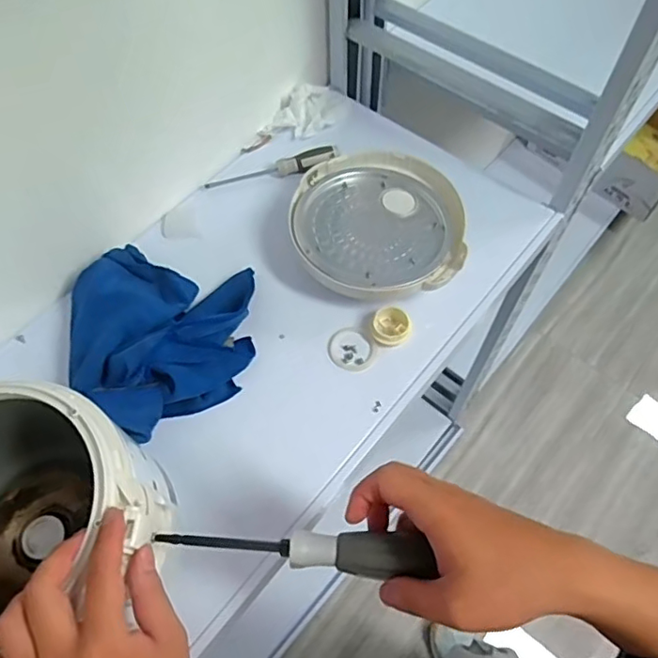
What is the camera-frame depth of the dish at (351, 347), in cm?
64.5
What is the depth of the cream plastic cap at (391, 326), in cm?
64.3
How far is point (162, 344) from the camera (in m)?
0.58
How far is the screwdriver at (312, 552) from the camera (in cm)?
38.8
